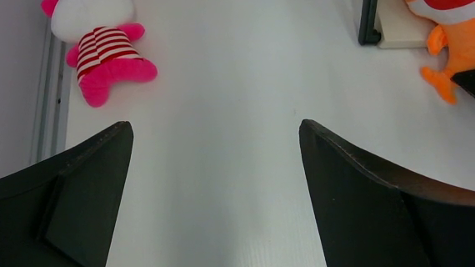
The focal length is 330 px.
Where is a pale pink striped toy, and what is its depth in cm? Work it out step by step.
Position in the image: (92, 15)
Edge pixels: (67, 54), (138, 23)
Span in the image = √((138 − 67)² + (54 − 23)²) = 77 px
Actual span ≈ 11.8 cm
Distance = focal length × actual span ÷ span in the image = 330 × 11.8 ÷ 77 = 50.6 cm
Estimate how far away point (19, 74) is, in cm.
51.9
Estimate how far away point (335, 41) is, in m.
0.527
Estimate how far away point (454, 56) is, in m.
0.464
